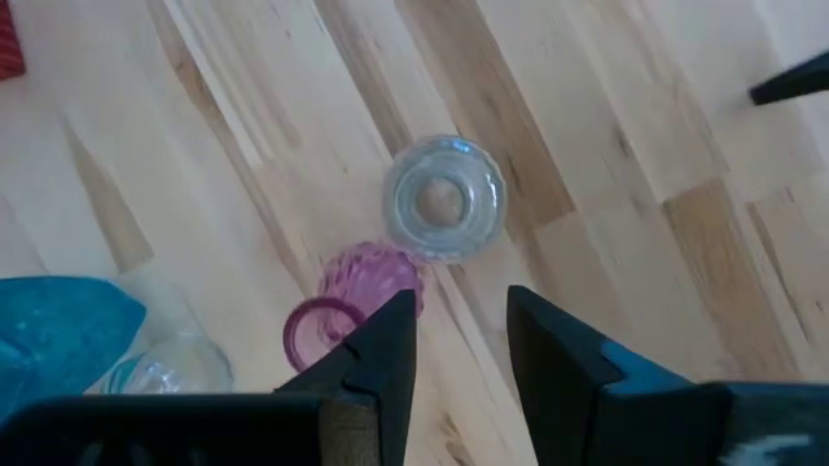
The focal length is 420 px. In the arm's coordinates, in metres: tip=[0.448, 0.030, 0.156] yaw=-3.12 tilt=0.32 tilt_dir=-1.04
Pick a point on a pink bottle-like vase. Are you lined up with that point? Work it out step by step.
Pink bottle-like vase: at (372, 271)
Where the gripper would land: (479, 241)
Error right in the image ≈ -0.054 m
Error up in the image ≈ -0.011 m
Image right, in the arm's axes = (cos(yaw), sin(yaw)) = (cos(-3.12), sin(-3.12)) = (-1.000, -0.022)
Image up, in the arm's axes = (-sin(yaw), cos(yaw)) = (0.022, -1.000)
Move = error right × image right + error up × image up = -0.054 × (-1.000, -0.022) + (-0.011) × (0.022, -1.000) = (0.054, 0.012) m
Target = tip + move = (0.448, 0.030) + (0.054, 0.012) = (0.502, 0.042) m
Length of the move = √(0.054² + 0.012²) = 0.055 m
Lined up (within 0.02 m)? 0.055 ≥ 0.02, so no
